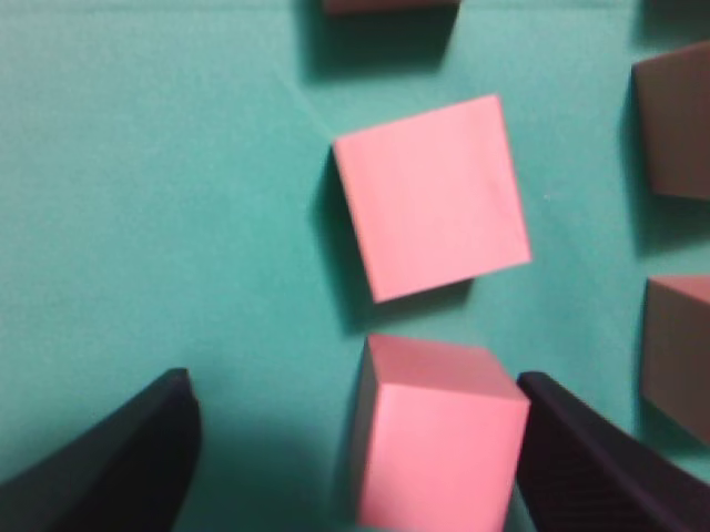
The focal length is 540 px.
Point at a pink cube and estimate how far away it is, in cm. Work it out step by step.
Location: (429, 185)
Edge pixels: (414, 116), (457, 280)
Span in pixels = sqrt((457 - 414)**2 + (280 - 116)**2) = 170 px
True span ~ 3.1 cm
Depth = focal length * true span / span in pixels = 540 * 3.1 / 170 = 9.8 cm
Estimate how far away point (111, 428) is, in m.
0.09
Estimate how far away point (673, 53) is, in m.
0.11
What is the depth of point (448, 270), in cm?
10.0
